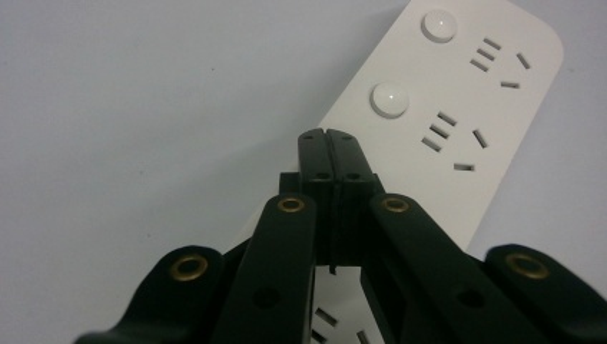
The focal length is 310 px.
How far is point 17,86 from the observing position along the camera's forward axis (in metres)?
0.148

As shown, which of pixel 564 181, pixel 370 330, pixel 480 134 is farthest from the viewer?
pixel 564 181

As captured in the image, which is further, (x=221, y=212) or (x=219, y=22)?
(x=219, y=22)

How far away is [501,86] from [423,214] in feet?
0.285

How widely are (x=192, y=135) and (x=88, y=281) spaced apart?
0.243ft

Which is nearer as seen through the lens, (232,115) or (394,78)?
(394,78)

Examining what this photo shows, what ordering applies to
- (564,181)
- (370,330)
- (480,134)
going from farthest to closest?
1. (564,181)
2. (480,134)
3. (370,330)

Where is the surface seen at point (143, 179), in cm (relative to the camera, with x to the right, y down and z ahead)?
(-7.1, 0.3, 13.8)

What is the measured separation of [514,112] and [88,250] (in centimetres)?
18.3

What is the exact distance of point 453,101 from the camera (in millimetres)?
123

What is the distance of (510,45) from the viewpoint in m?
0.131

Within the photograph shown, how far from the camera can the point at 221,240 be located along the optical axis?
133 millimetres

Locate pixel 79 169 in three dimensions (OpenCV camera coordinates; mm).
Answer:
(-101, -1, 138)

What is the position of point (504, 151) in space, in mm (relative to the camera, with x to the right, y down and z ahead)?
(77, -8, 118)

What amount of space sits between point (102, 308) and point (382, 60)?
0.151 metres

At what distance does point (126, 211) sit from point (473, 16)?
173mm

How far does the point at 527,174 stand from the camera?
0.148 metres

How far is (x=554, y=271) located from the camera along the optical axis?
5.9cm

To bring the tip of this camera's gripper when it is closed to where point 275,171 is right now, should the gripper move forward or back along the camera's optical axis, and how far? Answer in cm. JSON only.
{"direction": "forward", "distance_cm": 3.4}

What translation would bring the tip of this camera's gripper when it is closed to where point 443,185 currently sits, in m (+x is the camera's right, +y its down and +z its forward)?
(0.046, 0.010, 0.006)

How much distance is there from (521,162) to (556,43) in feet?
0.175

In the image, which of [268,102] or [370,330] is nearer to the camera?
[370,330]

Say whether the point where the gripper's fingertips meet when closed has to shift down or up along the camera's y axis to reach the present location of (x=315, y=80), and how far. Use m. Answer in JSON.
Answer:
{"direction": "up", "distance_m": 0.041}

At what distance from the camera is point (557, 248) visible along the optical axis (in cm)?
13.9

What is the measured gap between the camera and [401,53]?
0.128 metres

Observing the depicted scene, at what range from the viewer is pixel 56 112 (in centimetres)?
14.5

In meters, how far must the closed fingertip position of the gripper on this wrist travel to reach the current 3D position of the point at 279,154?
0.040
